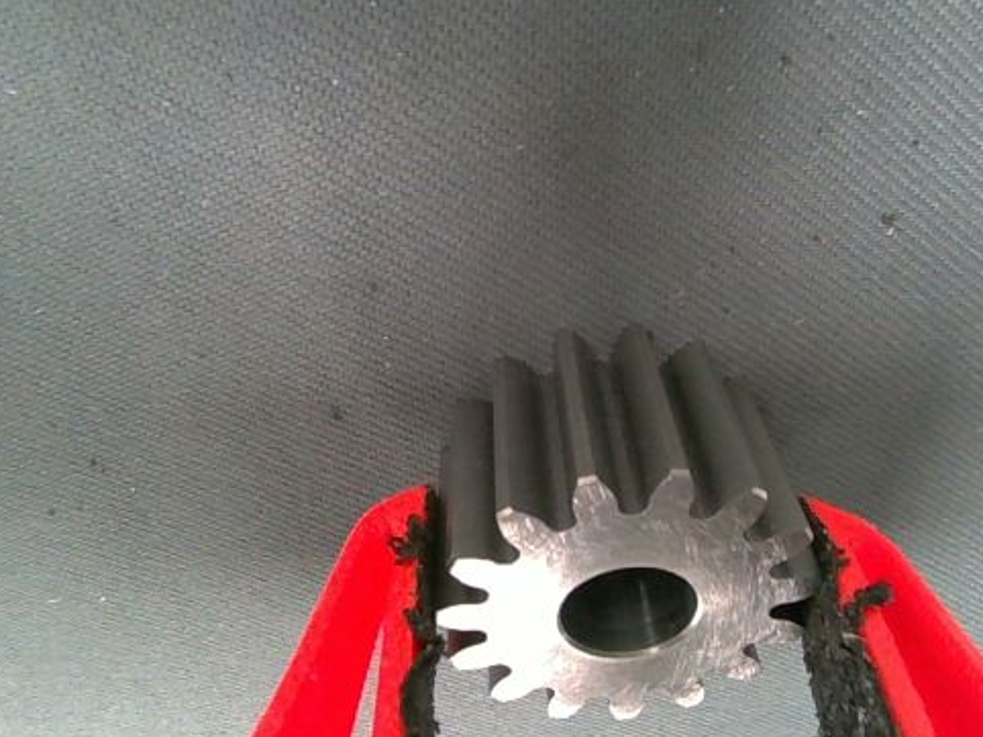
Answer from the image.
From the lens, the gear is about 7.7 cm away.
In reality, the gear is 3.7 cm wide.
